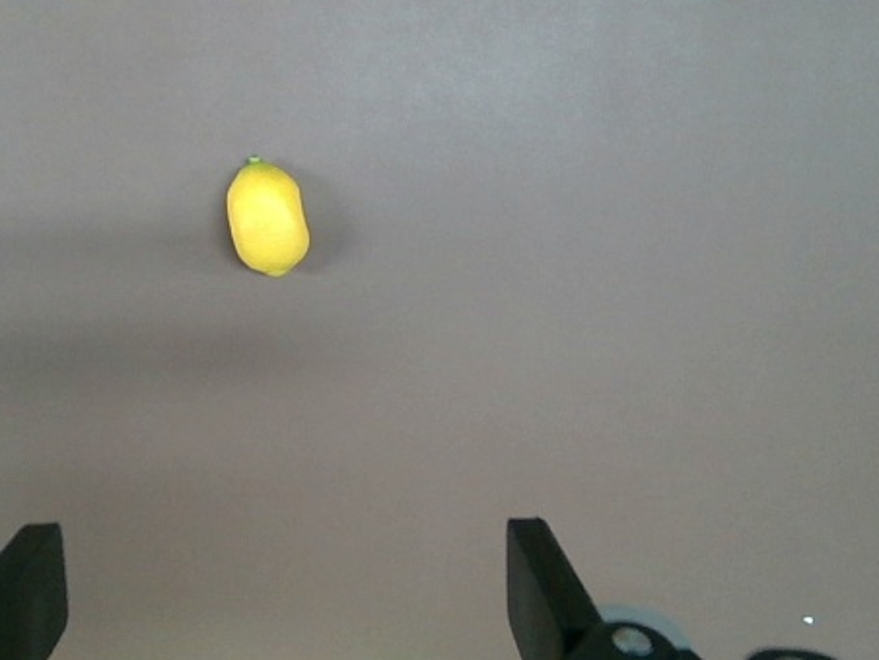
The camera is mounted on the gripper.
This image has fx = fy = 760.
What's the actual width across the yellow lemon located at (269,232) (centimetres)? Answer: 5.3
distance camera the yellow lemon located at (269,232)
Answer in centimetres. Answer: 55.2
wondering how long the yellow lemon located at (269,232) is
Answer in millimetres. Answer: 93
